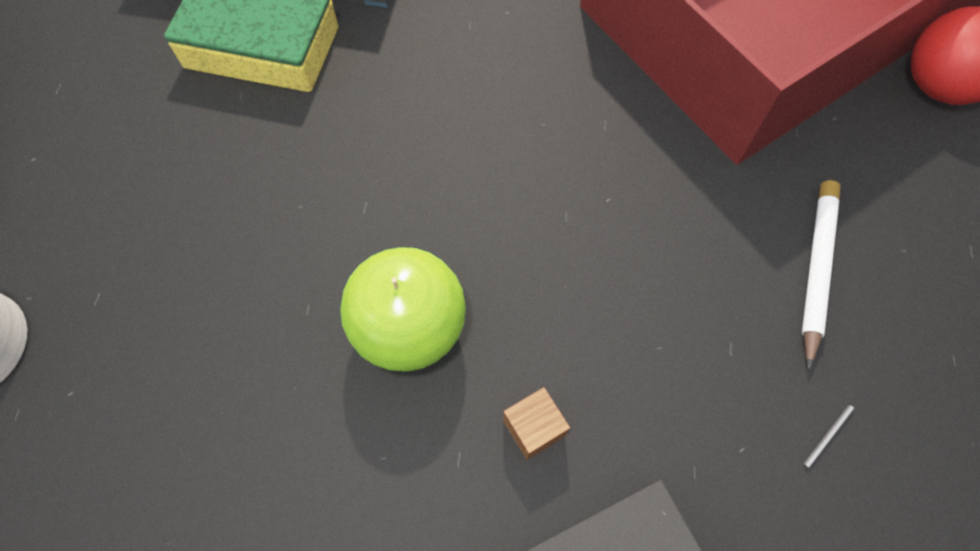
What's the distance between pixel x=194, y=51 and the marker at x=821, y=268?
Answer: 43.9cm.
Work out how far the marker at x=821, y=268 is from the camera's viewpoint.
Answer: 42.4cm.
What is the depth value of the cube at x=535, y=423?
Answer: 37.2cm.
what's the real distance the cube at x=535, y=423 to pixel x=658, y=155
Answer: 21.0cm.
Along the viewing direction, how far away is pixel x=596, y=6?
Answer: 50.6cm.
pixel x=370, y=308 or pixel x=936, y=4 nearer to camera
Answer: Pixel x=370, y=308.
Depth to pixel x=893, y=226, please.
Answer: 44.8cm.
